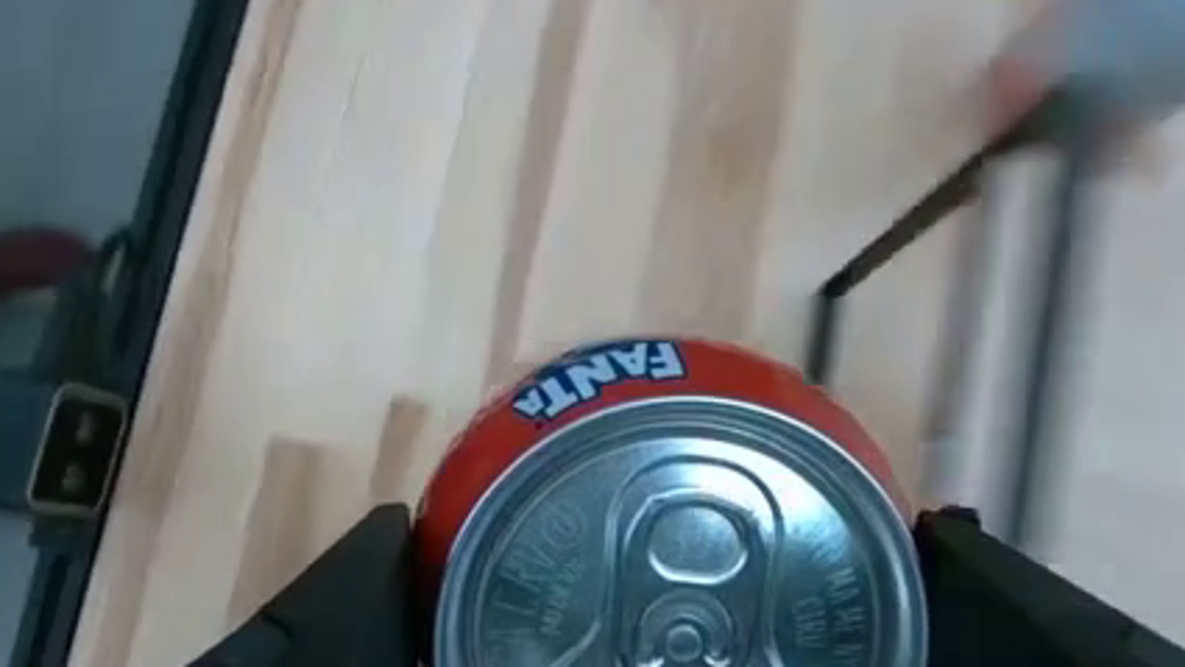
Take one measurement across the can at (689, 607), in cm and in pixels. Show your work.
Actual size: about 5.2 cm
Endpoints: (429, 644), (917, 576)
Apparent size = sqrt((917 - 429)^2 + (644 - 576)^2) = 493 px
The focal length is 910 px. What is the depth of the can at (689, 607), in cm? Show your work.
Distance = focal length * actual size / apparent size = 910 * 5.2 / 493 = 9.6 cm
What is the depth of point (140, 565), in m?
0.345
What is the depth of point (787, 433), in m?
0.095
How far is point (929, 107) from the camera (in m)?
0.383
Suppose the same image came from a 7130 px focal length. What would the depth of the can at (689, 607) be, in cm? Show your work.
Distance = focal length * actual size / apparent size = 7130 * 5.2 / 493 = 75.2 cm
